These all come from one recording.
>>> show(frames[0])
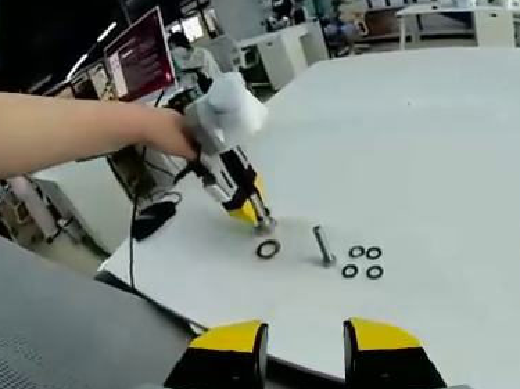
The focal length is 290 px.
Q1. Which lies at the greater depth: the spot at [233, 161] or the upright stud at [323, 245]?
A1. the spot at [233, 161]

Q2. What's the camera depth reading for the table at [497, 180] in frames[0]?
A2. around 12.2 inches

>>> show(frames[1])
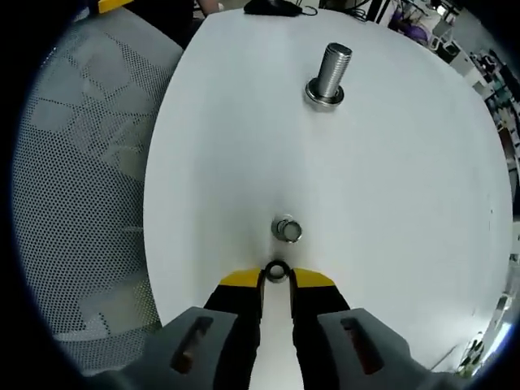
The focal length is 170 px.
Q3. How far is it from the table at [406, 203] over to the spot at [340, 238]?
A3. around 3.1 inches

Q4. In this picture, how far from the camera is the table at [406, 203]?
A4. around 5.0 inches

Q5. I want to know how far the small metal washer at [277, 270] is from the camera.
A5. around 4.7 inches

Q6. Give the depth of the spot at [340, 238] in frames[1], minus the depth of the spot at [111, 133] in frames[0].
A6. -6.2 inches

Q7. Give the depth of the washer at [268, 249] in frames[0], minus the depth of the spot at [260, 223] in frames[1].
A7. 10.7 inches

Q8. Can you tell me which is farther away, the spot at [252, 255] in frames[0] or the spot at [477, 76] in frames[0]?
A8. the spot at [477, 76] in frames[0]

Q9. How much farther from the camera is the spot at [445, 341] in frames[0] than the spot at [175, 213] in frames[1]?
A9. 2.8 inches

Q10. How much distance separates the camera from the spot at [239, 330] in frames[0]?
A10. around 4.0 inches

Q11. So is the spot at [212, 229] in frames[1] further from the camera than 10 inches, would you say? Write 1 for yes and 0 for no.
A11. 0

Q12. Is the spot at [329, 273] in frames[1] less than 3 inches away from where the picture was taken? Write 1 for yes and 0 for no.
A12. 0

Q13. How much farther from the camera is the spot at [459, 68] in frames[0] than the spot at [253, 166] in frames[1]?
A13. 20.9 inches

